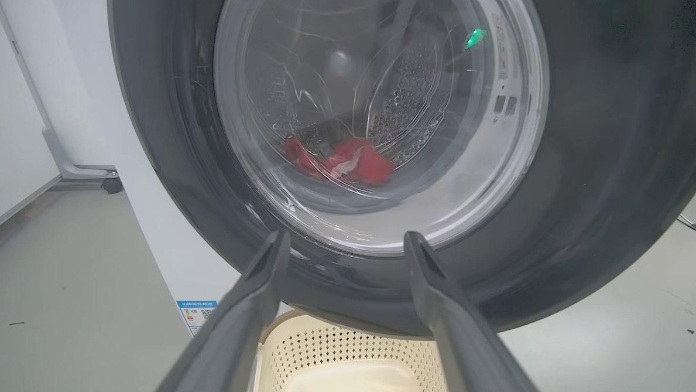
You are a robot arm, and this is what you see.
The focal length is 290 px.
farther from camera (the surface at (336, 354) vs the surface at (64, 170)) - the surface at (64, 170)
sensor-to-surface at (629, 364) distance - 49 centimetres
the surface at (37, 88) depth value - 75 centimetres
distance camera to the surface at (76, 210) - 82 centimetres
